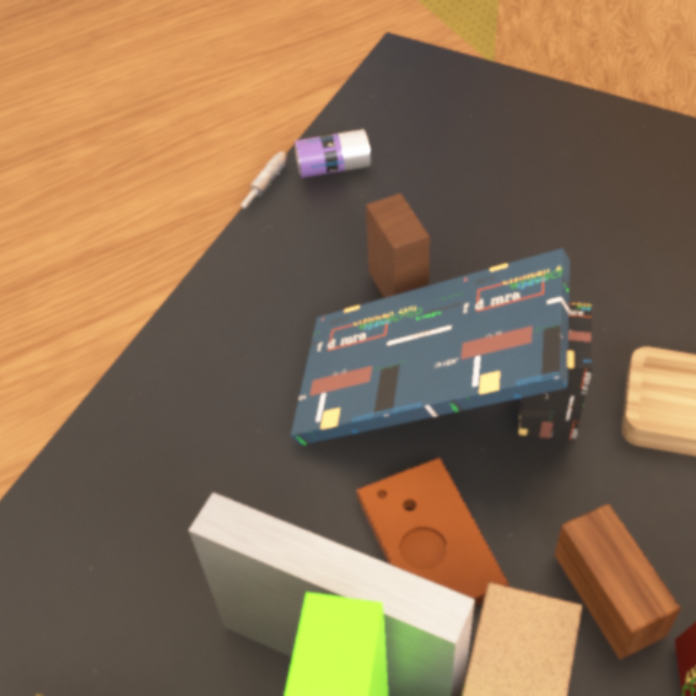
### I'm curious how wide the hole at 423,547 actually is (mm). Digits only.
25

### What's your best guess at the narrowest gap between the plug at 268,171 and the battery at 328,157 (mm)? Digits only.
7

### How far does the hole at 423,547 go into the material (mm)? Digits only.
5

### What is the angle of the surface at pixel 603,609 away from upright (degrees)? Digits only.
0

